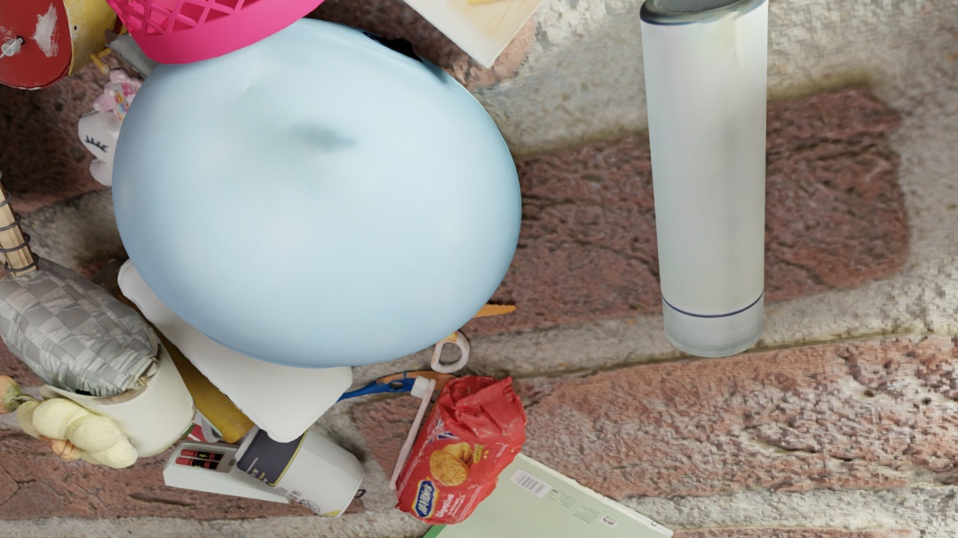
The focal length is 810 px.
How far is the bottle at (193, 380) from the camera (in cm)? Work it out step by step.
Edges: (102, 268), (242, 438)
Physical size parallel to the image plane ≈ 19.5 cm
Size in the image = sqrt((242 - 102)^2 + (438 - 268)^2) = 220 px
Depth = focal length * physical size / size in the image = 810 * 19.5 / 220 = 71.8 cm
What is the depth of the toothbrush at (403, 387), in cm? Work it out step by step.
Edges: (338, 400), (454, 377)
Physical size parallel to the image plane ≈ 10.5 cm
Size in the image = sqrt((454 - 338)^2 + (400 - 377)^2) = 118 px
Depth = focal length * physical size / size in the image = 810 * 10.5 / 118 = 72.1 cm
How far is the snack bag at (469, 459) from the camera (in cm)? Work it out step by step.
Edges: (506, 377), (431, 524)
Physical size parallel to the image plane ≈ 14.3 cm
Size in the image = sqrt((506 - 431)^2 + (524 - 377)^2) = 165 px
Depth = focal length * physical size / size in the image = 810 * 14.3 / 165 = 70.2 cm
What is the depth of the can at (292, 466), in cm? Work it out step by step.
Edges: (247, 435), (354, 498)
Physical size parallel to the image plane ≈ 11.9 cm
Size in the image = sqrt((354 - 247)^2 + (498 - 435)^2) = 124 px
Depth = focal length * physical size / size in the image = 810 * 11.9 / 124 = 77.7 cm
